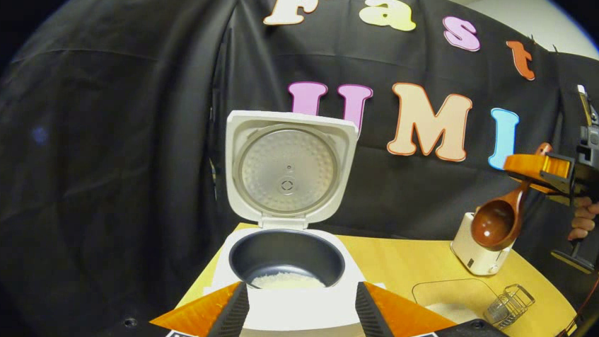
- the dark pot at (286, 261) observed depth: 42 centimeters
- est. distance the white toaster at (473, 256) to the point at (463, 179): 34 centimeters
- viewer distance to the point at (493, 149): 63 centimeters
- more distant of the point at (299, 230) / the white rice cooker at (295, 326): the point at (299, 230)
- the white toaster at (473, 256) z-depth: 45 centimeters
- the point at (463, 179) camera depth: 67 centimeters
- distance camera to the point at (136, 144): 49 centimeters
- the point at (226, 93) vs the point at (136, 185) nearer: the point at (136, 185)
